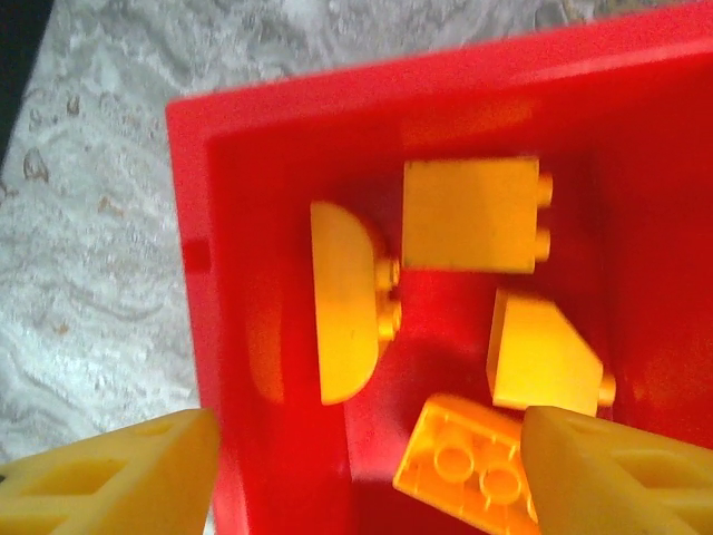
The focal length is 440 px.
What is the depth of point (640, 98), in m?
0.097
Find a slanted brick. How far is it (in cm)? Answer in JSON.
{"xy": [543, 354], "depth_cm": 12.6}
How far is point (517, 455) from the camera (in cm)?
14.0
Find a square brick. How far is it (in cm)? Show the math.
Pixel: (474, 213)
Endpoints: (402, 215), (537, 215)
Size in the image = 537 - 402 = 135 px
Actual size ≈ 3.8 cm
Depth = focal length * actual size / size in the image = 440 * 3.8 / 135 = 12.4 cm
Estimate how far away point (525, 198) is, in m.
0.123
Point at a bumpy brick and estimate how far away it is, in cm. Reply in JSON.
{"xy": [468, 466], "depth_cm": 14.3}
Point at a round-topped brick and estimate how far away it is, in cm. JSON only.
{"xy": [348, 301], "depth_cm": 13.7}
